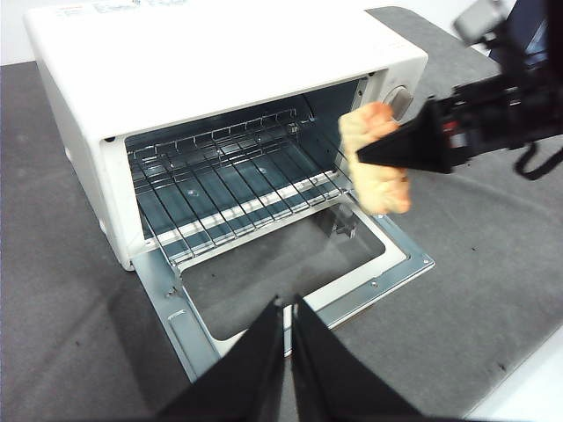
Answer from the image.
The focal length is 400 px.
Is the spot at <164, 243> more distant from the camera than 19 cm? yes
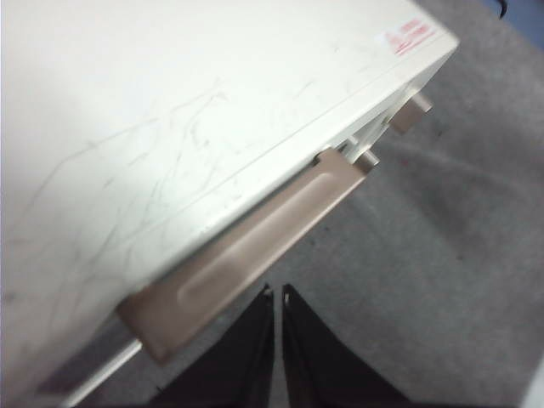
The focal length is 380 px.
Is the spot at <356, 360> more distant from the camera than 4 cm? yes
